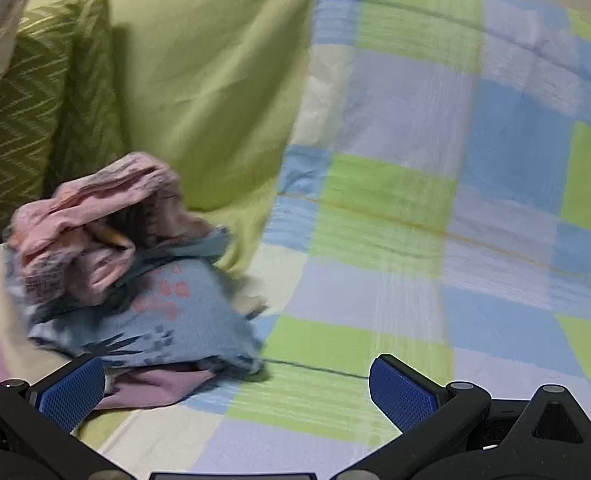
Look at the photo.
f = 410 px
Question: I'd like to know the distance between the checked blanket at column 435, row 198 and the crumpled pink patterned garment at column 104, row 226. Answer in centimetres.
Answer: I'd say 41.2cm.

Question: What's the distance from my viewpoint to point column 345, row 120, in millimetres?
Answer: Approximately 548mm.

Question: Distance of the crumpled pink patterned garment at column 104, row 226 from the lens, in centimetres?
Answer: Its depth is about 32.0cm.

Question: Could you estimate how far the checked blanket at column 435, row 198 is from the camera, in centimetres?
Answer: 54.1cm, roughly.

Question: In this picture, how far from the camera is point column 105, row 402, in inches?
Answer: 11.0in, roughly.

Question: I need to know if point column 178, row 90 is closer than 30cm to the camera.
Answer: No.

